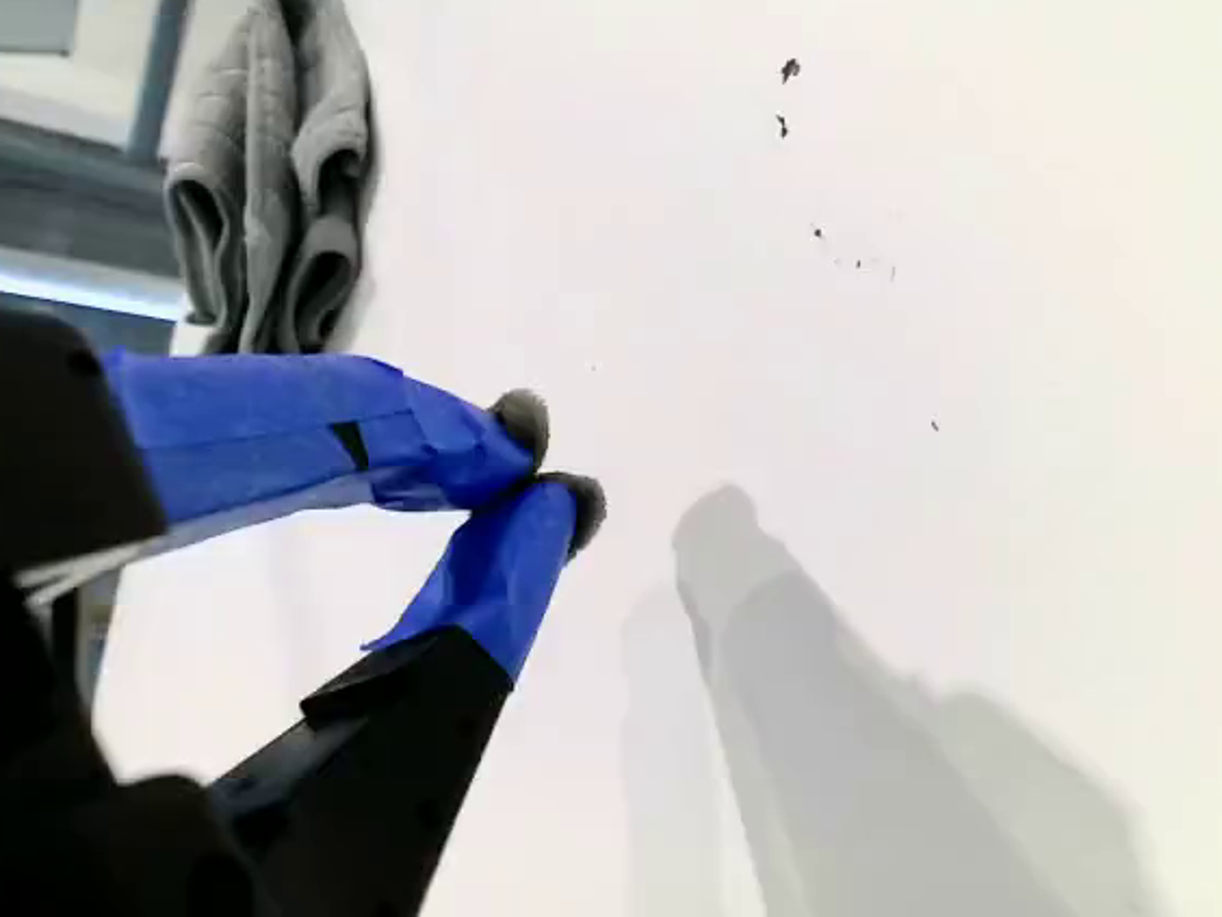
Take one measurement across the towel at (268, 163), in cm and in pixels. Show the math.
Actual size ≈ 6.9 cm
Edge pixels: (170, 163), (367, 163)
Size in the image = 367 - 170 = 197 px
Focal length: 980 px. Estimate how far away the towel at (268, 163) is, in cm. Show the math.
Distance from the camera = focal length * actual size / size in the image = 980 * 6.9 / 197 = 34.3 cm
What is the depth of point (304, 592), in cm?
32.0
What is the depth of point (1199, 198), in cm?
9.5
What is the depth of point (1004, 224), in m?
0.114
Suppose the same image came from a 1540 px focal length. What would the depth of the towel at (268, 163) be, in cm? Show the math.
Distance from the camera = focal length * actual size / size in the image = 1540 * 6.9 / 197 = 53.9 cm
